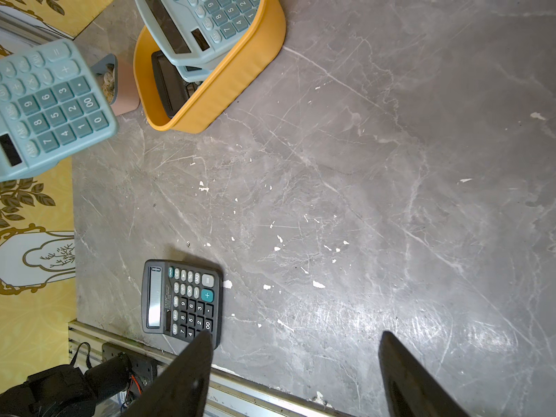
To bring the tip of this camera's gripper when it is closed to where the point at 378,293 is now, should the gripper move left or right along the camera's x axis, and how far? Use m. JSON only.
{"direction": "right", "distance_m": 0.107}

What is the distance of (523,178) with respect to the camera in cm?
19.4

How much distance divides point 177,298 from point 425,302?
0.361 meters

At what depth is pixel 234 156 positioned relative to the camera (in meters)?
0.365

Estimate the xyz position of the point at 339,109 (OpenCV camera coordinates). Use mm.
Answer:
(75, -111, 279)

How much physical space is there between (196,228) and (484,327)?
39.2cm

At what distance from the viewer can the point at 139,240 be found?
50.0 cm

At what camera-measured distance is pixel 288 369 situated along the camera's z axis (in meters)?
0.314

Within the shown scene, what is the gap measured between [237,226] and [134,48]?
0.451m

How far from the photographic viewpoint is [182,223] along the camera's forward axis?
0.429 m

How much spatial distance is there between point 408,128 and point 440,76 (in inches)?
2.06

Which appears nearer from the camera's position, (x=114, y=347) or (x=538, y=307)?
(x=538, y=307)

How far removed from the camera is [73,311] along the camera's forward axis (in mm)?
686

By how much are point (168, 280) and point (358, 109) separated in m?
0.381

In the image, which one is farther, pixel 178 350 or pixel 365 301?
pixel 178 350

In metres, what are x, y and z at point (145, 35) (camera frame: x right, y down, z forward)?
(-0.206, -0.253, 0.376)

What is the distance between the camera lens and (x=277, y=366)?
0.322 meters

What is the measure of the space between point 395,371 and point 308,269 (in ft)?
0.726

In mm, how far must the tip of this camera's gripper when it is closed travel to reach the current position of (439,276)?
204

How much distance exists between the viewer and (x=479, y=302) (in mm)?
209

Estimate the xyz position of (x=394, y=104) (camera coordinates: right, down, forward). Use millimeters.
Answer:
(126, -104, 248)

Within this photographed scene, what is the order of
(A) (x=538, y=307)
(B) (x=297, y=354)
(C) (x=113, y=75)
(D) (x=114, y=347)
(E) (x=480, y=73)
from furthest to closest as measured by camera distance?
(D) (x=114, y=347)
(C) (x=113, y=75)
(B) (x=297, y=354)
(E) (x=480, y=73)
(A) (x=538, y=307)

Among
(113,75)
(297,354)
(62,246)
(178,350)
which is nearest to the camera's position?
(297,354)

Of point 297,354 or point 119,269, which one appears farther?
point 119,269

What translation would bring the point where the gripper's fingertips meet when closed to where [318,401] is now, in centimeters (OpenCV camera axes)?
(4.6, 17.5, 19.6)

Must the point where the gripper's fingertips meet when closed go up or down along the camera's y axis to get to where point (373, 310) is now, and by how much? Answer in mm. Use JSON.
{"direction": "down", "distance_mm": 56}

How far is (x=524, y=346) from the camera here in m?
0.193
